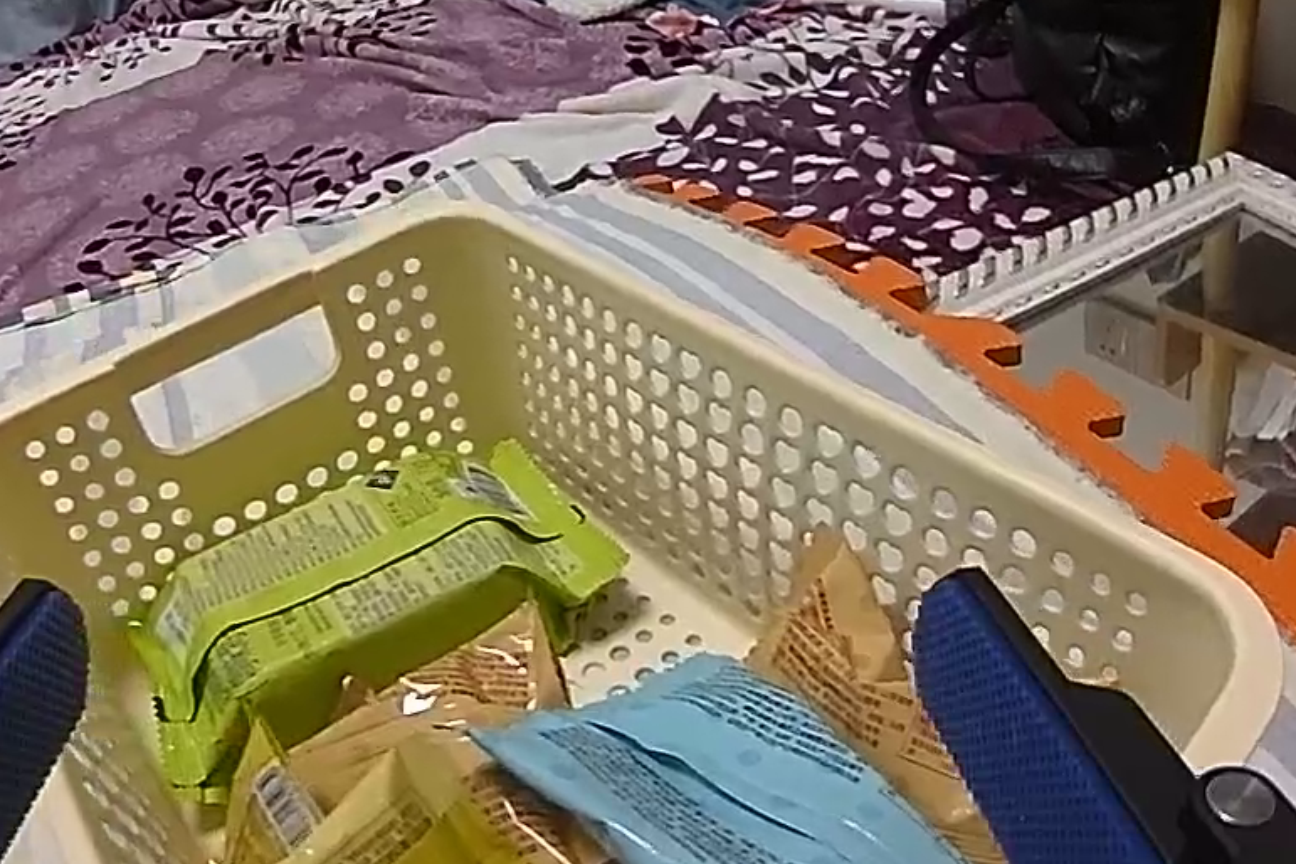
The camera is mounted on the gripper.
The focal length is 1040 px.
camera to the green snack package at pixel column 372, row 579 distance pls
Around 0.287 m.

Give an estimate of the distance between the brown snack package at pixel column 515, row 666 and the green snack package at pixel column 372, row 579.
My estimate is 0.066 m.

